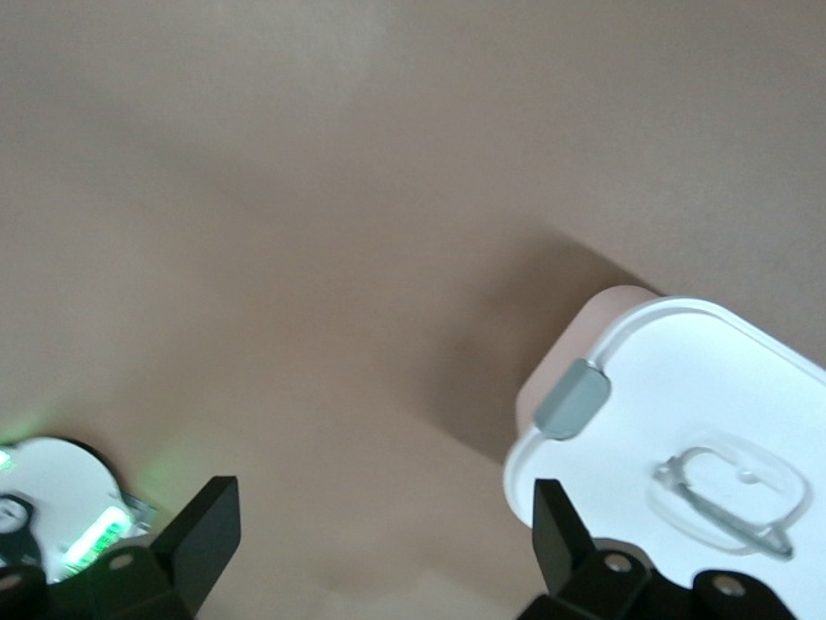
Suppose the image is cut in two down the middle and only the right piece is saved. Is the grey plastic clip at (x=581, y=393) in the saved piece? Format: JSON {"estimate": "yes"}
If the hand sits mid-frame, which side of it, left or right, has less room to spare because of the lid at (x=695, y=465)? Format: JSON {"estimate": "right"}
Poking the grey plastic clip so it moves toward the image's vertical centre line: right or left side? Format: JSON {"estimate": "right"}
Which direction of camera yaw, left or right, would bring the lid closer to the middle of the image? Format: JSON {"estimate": "right"}
